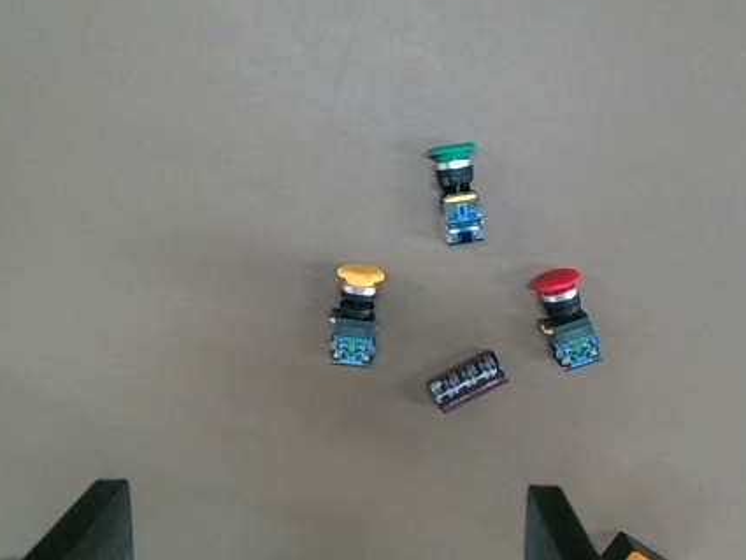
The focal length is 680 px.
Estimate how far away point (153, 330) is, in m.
0.581
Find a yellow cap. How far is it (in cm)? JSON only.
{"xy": [358, 274], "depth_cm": 54.3}
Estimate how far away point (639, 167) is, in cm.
55.9
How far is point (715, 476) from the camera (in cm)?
59.9
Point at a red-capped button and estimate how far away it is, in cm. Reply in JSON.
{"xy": [560, 280], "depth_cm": 55.0}
